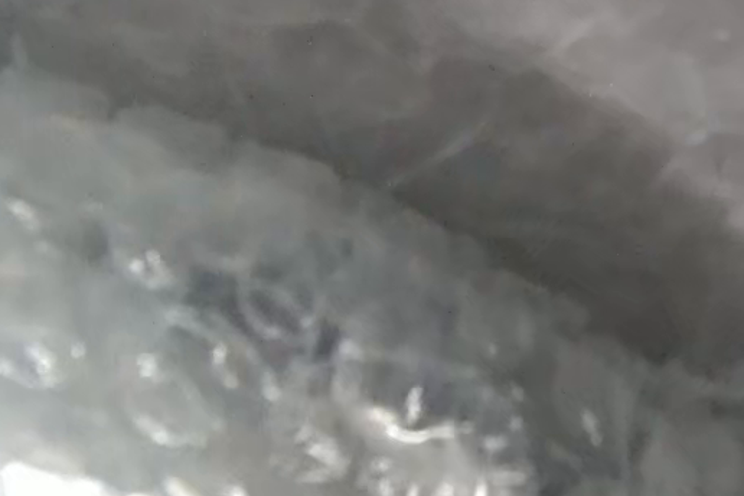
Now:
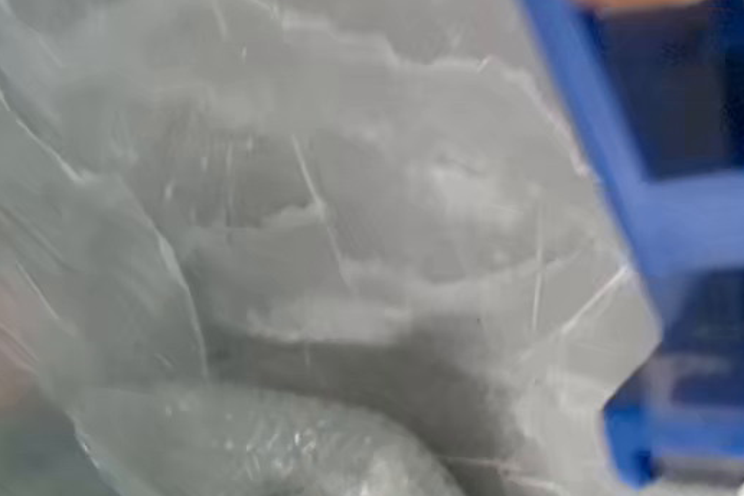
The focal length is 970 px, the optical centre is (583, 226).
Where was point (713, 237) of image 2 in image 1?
moved
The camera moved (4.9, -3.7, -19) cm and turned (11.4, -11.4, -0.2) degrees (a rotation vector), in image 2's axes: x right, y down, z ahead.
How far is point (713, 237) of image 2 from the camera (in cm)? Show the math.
Same point in image 1: it moved, so can't triangulate
Estimated depth ≈ 14.8 cm
